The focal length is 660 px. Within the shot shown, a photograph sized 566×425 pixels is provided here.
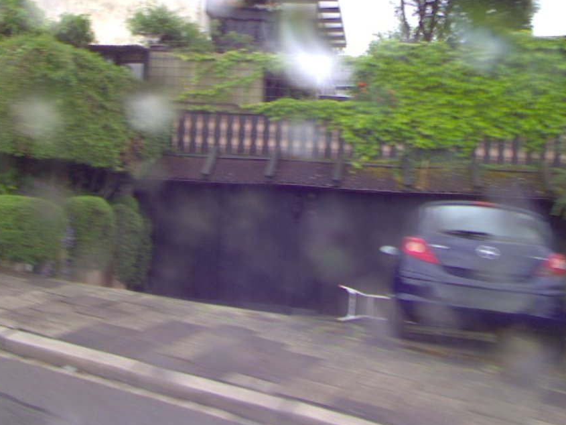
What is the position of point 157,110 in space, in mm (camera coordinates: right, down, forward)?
(-2072, -1622, 10768)

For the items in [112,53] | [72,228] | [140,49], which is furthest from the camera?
[140,49]

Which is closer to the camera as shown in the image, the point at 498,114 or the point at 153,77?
the point at 498,114

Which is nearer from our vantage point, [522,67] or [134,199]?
[522,67]

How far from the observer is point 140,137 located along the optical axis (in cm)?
1051

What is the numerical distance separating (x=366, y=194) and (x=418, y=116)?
1.50 meters

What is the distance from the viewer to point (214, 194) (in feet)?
37.5

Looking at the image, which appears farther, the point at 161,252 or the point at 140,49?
the point at 140,49

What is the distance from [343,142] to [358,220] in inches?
50.4

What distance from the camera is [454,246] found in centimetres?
622

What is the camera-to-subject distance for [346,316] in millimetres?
11112

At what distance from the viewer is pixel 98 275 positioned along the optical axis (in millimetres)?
10033

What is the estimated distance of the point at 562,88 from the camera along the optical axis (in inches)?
413

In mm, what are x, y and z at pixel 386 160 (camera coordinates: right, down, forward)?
(1695, -827, 10904)

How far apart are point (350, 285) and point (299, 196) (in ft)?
5.48

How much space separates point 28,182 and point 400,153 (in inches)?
228

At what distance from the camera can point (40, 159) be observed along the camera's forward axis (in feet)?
27.5

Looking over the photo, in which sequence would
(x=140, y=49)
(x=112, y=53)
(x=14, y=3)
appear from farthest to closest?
1. (x=140, y=49)
2. (x=112, y=53)
3. (x=14, y=3)

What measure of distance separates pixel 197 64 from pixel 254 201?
2.50 metres

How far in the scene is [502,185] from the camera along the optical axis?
33.7ft

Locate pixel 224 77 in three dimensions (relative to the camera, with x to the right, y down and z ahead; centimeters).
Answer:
(-102, -224, 1132)

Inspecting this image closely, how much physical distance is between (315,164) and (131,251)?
3.30 meters

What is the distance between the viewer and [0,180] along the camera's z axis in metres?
8.69
